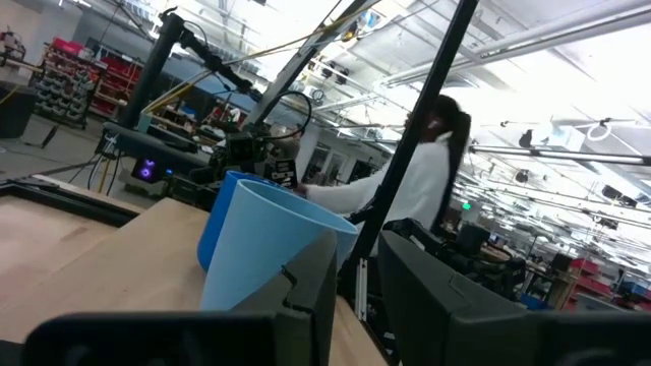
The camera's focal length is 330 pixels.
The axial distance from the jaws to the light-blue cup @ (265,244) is 35 mm.
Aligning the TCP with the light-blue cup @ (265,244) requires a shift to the left.
